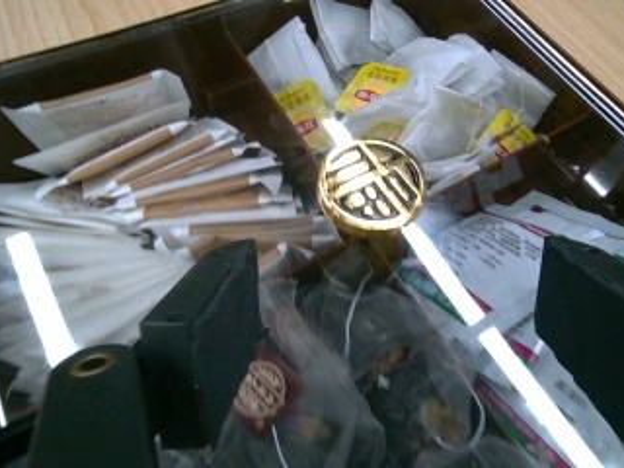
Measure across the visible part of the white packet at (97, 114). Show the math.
Real span: about 1.5 cm
Edge pixels: (92, 90), (101, 128)
Span in the image = sqrt((101 - 92)^2 + (128 - 90)^2) = 39 px
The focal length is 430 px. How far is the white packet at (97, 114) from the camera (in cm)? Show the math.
Distance = focal length * real span / span in the image = 430 * 1.5 / 39 = 16.5 cm
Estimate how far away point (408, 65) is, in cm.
19.7
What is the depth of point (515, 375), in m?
0.15
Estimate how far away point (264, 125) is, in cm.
19.1
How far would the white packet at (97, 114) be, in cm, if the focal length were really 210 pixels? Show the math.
Distance = focal length * real span / span in the image = 210 * 1.5 / 39 = 8.1 cm
